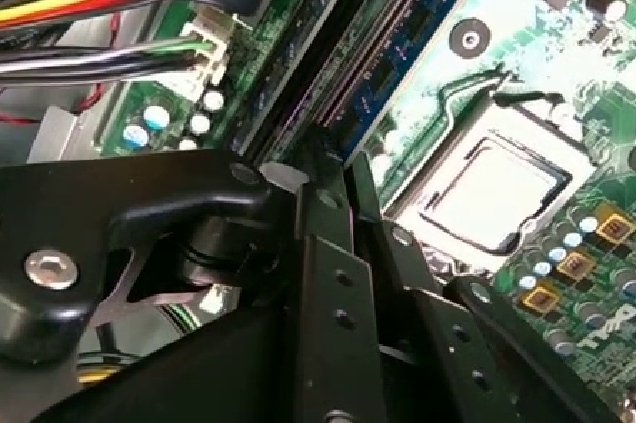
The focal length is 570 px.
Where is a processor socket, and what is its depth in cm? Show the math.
Location: (503, 173)
Edges: (438, 249), (546, 123)
Size in pixels = sqrt((546 - 438)**2 + (249 - 123)**2) = 166 px
True size ~ 5.4 cm
Distance from the camera = focal length * true size / size in pixels = 570 * 5.4 / 166 = 18.5 cm
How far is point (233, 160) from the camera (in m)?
0.121
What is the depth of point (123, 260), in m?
0.096
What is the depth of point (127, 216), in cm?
9.1
